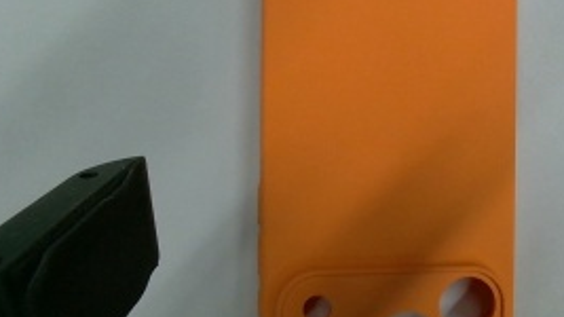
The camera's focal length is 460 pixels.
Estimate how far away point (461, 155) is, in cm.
13.3
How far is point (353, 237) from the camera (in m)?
0.129
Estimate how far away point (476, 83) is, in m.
0.134
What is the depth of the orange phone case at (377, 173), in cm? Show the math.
Actual span ≈ 7.4 cm
Edges: (260, 173), (514, 173)
Apparent span = 514 − 260 = 254 px
Distance from the camera = focal length × actual span / apparent span = 460 × 7.4 / 254 = 13.4 cm
